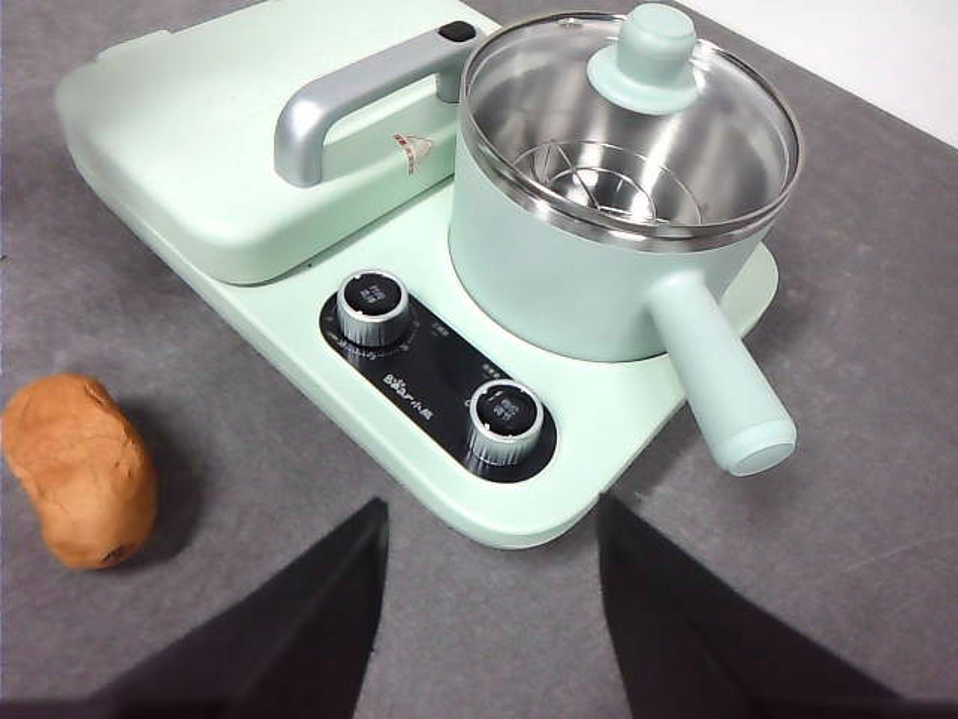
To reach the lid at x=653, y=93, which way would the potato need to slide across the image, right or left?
Right
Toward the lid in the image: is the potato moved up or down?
Up
